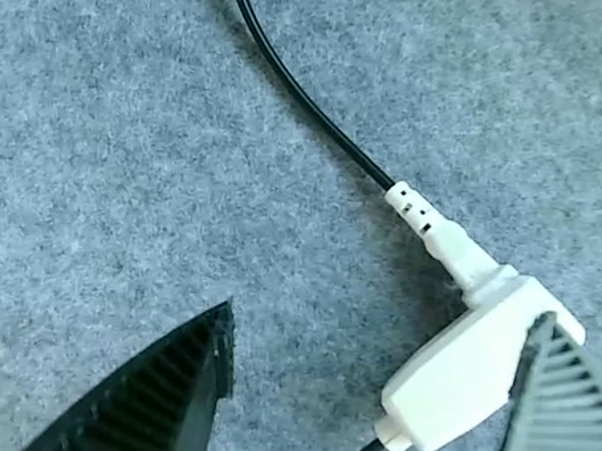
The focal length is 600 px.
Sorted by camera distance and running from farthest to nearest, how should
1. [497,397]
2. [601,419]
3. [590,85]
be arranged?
[590,85] → [497,397] → [601,419]

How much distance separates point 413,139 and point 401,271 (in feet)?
0.119

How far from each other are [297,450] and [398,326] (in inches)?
1.80

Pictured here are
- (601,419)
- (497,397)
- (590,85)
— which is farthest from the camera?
(590,85)

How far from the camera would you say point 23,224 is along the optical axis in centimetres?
17.2

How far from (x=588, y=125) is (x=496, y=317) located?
0.062 metres

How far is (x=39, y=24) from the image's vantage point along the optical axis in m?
0.170

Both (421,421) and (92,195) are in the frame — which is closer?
(421,421)

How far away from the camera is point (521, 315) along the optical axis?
14.0 cm

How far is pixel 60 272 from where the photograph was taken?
0.172m

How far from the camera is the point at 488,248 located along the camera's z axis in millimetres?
167

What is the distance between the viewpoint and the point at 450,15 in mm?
166

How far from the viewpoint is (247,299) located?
17.0cm

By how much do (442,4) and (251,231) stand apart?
0.080 meters

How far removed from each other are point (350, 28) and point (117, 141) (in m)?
0.073

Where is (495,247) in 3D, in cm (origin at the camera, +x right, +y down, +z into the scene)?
(5.3, 0.6, 16.7)

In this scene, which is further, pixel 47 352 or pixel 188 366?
pixel 47 352

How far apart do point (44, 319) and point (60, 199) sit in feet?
0.116

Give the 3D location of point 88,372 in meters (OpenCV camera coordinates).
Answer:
(-0.062, 0.043, 0.172)

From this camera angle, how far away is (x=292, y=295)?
16.9cm

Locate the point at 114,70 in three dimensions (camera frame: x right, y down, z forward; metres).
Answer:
(-0.053, -0.044, 0.170)

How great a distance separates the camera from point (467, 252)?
0.151m
